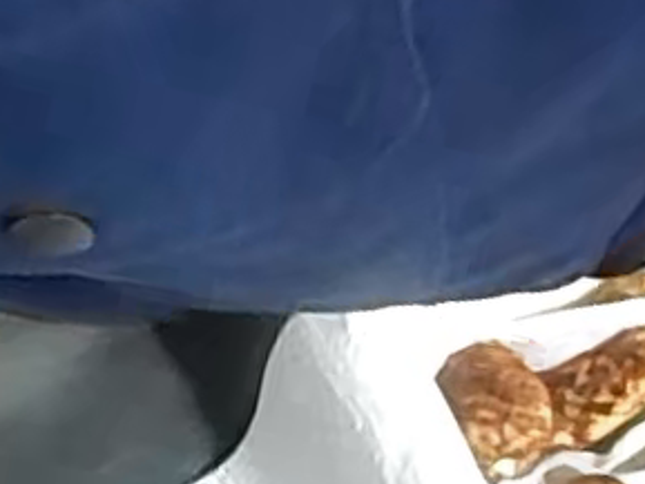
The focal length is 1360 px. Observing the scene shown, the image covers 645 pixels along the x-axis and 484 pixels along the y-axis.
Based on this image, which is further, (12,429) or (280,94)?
(12,429)

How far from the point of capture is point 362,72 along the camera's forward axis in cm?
20.3

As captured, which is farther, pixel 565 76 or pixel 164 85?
pixel 565 76

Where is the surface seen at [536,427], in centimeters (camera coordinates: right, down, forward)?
(7.1, 6.2, 45.4)

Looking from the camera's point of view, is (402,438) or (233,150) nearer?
(233,150)

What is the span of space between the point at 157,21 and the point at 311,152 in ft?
0.134

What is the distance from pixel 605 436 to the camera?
475mm

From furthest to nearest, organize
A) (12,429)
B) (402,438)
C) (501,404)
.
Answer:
(12,429), (501,404), (402,438)

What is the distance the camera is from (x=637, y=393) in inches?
18.69

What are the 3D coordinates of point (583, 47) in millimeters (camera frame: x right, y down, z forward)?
(43, -32, 225)

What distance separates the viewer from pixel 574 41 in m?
0.223

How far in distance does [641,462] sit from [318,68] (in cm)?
31.0

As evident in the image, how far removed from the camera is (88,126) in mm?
187

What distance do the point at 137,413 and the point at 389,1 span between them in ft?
1.181

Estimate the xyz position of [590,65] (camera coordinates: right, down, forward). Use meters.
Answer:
(0.045, -0.030, 0.230)

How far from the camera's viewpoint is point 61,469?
524 mm

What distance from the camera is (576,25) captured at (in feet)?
0.721

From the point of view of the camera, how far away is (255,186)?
213 millimetres

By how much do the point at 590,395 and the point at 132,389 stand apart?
0.179 metres

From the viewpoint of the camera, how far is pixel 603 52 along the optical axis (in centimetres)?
22.8

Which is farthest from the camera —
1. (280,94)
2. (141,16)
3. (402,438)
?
(402,438)

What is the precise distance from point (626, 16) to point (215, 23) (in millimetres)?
73

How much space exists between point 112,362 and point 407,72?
35.8 centimetres
